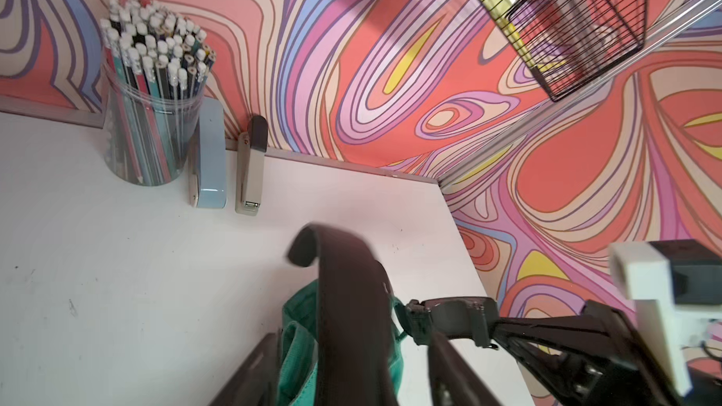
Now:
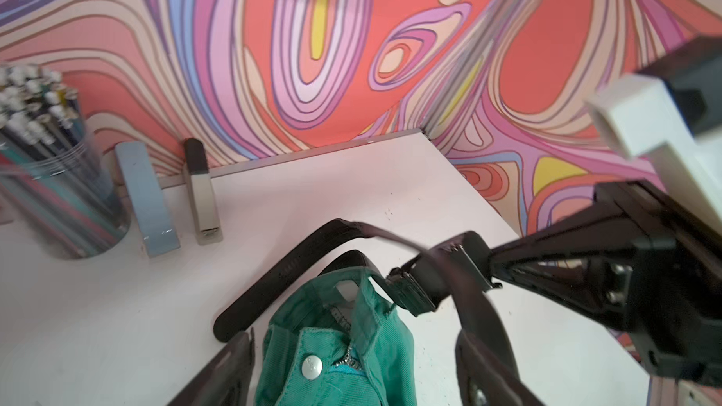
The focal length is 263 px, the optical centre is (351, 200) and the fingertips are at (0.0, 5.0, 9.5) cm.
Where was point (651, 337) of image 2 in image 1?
out of view
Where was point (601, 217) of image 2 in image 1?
[589, 328]
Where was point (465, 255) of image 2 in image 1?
[482, 315]
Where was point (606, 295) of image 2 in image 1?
[573, 385]
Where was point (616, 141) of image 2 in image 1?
[623, 283]
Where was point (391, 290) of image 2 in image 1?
[407, 318]
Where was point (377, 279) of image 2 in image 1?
[398, 305]
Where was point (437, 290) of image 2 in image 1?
[445, 330]
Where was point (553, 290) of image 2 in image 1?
[535, 366]
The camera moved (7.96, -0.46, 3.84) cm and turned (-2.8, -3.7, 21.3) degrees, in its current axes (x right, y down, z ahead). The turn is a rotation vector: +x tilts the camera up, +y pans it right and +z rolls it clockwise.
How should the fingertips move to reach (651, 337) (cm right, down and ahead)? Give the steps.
Same point in image 1: out of view, so can't triangulate
Depth by eye ≈ 14.8 cm
Right of the camera ≈ 16.9 cm
Down from the camera ≈ 7.3 cm
From the fingertips = (right, down, depth) − fingertips = (16.9, 7.3, 14.8) − (0.0, 5.0, 9.5) = (16.9, 2.3, 5.3) cm
Between the fingers? no
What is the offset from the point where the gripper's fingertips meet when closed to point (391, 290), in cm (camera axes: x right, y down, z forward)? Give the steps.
Same point in image 1: (407, 318)
Lens distortion: small
Without the rotation = (407, 318) rotated by (2.8, 3.7, -21.3) degrees = (461, 274)
Parallax in x = 461 − 391 = 70 px
Pixels from centre = 461 − 351 = 110 px
Depth = (focal length × move right − pixels from centre × move ahead) ÷ parallax = (263 × 7.96 − 110 × 3.84) ÷ 70 = (2093.48 − 422.4) ÷ 70 = 1671.08 ÷ 70 = 23.9 cm
Right of the camera ≈ 3.6 cm
Down from the camera ≈ 7.7 cm
From the fingertips = (right, down, depth) − fingertips = (3.6, 7.7, 23.9) − (0.0, 5.0, 9.5) = (3.6, 2.7, 14.4) cm
Between the fingers? no
